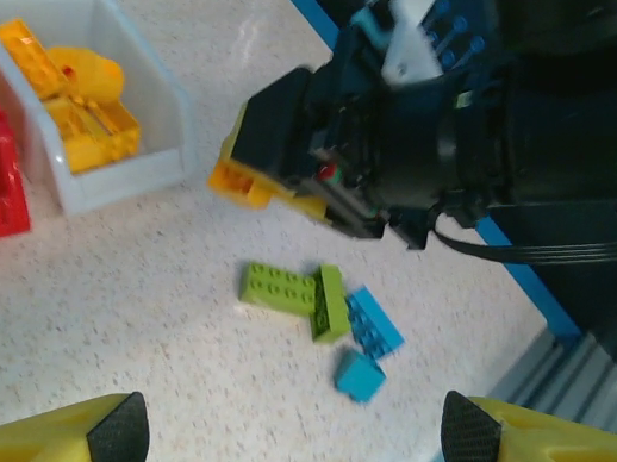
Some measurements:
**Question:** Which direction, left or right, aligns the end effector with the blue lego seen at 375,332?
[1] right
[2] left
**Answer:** 1

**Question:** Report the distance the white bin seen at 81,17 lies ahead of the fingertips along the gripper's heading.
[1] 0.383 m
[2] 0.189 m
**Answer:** 1

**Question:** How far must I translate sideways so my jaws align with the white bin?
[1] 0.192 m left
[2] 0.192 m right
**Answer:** 1

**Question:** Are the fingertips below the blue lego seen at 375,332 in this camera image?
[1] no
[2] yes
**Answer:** 2

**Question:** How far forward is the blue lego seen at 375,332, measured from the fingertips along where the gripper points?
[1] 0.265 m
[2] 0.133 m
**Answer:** 1

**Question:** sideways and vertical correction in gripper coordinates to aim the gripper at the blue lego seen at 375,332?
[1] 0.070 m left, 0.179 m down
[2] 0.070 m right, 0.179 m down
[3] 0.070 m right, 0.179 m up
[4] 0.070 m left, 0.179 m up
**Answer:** 2

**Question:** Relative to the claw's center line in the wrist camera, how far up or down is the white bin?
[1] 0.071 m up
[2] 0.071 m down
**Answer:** 1

